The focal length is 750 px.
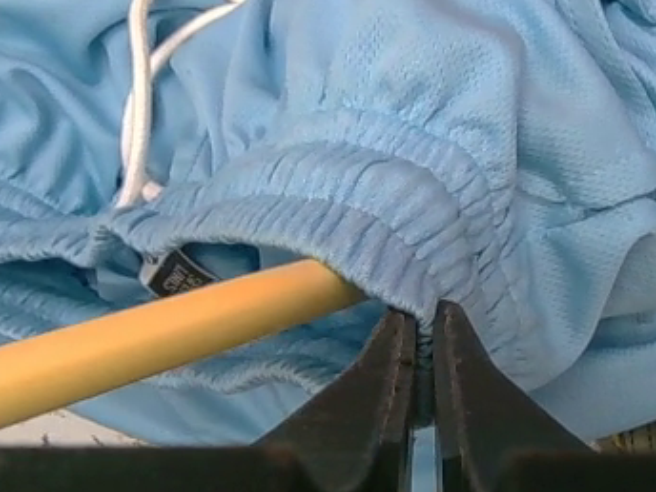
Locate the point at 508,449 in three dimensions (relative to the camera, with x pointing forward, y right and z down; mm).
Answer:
(77, 19, 21)

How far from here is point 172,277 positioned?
271 mm

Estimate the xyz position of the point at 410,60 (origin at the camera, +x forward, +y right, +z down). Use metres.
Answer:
(0.174, 0.020, -0.044)

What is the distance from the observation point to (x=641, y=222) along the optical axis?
0.169 m

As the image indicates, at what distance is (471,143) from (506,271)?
0.030 m

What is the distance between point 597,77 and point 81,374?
0.128 meters

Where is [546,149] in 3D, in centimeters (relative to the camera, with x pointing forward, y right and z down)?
(17.0, 5.1, -2.3)

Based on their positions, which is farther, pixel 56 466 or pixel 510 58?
pixel 510 58

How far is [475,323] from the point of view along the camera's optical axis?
16.1 centimetres

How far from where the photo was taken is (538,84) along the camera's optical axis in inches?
6.78

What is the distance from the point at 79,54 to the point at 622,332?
0.757ft

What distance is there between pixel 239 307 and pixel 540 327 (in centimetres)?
7.2

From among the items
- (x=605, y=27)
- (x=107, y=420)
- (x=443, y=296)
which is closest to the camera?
(x=443, y=296)

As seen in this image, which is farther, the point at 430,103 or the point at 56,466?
the point at 430,103

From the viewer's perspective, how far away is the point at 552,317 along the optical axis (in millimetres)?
173

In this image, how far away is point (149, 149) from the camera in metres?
0.294

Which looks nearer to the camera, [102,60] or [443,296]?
[443,296]

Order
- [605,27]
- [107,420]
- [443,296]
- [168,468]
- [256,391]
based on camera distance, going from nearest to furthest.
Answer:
[168,468] < [443,296] < [605,27] < [256,391] < [107,420]

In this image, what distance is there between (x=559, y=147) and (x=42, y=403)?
118 millimetres

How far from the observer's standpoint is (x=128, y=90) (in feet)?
1.000

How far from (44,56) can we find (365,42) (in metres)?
0.176

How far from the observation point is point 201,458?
3.6cm

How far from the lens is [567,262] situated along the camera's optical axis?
0.172 m
